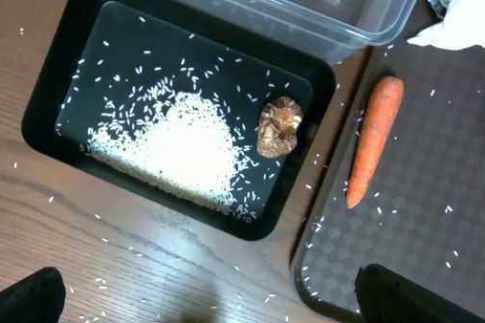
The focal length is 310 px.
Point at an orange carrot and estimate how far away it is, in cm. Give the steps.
Position in the image: (387, 94)
Endpoints: (347, 205), (393, 77)
Size in the image = √((393 − 347)² + (205 − 77)²) = 136 px
Actual size ≈ 13.4 cm
Depth = focal length × actual size ÷ size in the image = 310 × 13.4 ÷ 136 = 30.5 cm
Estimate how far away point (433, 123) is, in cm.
32.2
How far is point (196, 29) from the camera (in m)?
0.33
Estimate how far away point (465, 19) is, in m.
0.28
